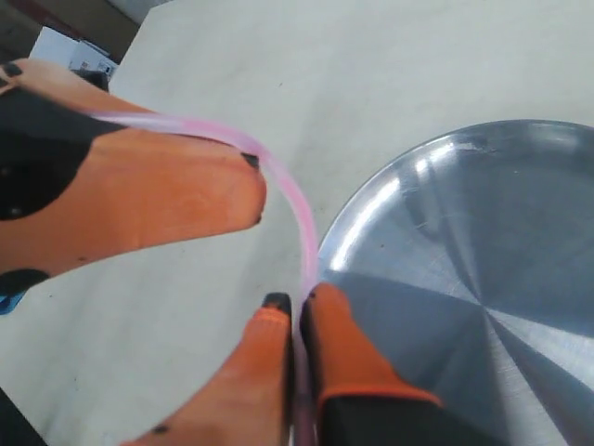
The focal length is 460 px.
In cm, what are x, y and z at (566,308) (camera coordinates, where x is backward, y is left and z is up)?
(-28.0, -16.4, -6.4)

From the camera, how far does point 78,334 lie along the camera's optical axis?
0.611 meters

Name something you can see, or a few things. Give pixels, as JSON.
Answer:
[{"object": "thin pink stick", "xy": [278, 181]}, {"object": "white box", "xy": [70, 51]}]

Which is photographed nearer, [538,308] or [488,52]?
[538,308]

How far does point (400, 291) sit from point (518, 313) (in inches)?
3.25

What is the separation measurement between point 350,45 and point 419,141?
18.3 centimetres

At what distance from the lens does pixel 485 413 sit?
0.281 meters

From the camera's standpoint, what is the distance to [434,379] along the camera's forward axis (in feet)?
1.005

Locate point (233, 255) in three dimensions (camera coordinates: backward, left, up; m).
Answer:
(-0.493, 0.066, -0.056)

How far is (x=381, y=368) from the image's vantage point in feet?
0.274

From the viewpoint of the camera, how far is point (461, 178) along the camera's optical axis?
359mm

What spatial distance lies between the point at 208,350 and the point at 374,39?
14.73 inches

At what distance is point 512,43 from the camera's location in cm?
39.6

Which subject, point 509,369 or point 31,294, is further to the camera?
point 31,294

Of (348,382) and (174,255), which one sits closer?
(348,382)

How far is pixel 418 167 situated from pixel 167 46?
2.165ft

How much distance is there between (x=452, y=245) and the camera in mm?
342

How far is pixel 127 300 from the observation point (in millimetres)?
576
